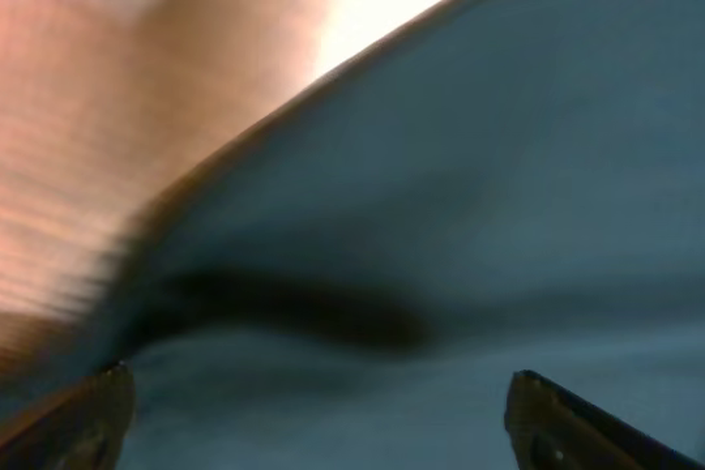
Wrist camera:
up/down move to align with the dark fabric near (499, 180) (tool frame): up 3.2 cm
the dark fabric left/right of gripper: right
gripper advance to level with the dark fabric: 4.8 cm
